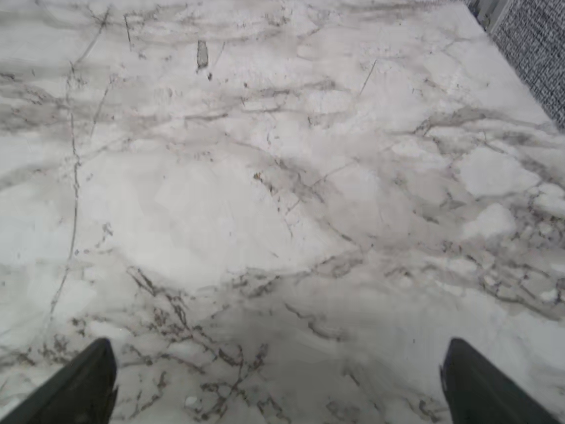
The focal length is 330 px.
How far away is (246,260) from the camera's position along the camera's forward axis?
0.179 m

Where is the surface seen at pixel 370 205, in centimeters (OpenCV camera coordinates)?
(5.3, -0.5, 20.4)

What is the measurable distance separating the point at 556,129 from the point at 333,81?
179mm

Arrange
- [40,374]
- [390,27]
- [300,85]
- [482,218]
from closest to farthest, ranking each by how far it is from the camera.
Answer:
[40,374] < [482,218] < [300,85] < [390,27]

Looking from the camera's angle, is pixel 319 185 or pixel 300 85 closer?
pixel 319 185

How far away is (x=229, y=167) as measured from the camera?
21.1 cm

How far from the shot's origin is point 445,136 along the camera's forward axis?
243mm

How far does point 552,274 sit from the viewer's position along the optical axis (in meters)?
0.189

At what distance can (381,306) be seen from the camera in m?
0.172

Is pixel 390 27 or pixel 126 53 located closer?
pixel 126 53

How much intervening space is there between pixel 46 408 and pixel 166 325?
0.086m

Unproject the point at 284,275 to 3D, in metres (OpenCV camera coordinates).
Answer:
(0.001, 0.030, 0.176)

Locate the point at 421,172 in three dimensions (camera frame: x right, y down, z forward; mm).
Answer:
(93, -26, 222)

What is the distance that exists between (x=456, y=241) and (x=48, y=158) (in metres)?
0.250

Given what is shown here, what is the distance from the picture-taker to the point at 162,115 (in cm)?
23.1

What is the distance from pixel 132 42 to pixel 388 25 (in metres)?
0.252

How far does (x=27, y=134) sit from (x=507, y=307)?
298 mm

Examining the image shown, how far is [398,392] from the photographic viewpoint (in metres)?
0.153

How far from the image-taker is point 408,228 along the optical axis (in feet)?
0.648

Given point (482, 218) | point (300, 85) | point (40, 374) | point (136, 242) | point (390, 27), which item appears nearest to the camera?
point (40, 374)

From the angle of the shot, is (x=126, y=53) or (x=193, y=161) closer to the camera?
(x=193, y=161)

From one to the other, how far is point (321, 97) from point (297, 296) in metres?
0.152

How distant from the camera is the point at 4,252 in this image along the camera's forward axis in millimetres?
171
